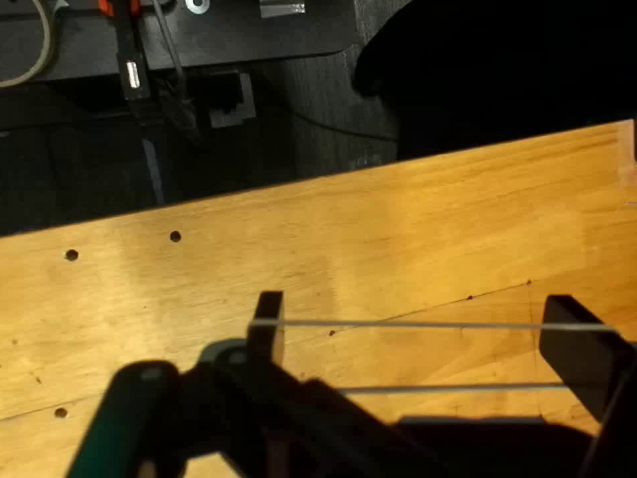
please estimate depth for point [403, 356]
Give it in inches.
18.8in
Checking: how far is point [412, 449] from my camera right now, in inches?
3.0in
Find the distance between point [349, 419] and the camera. Give it in inches.
3.4in
What depth would a depth sensor at the camera report for point [80, 129], in inches?
45.5in
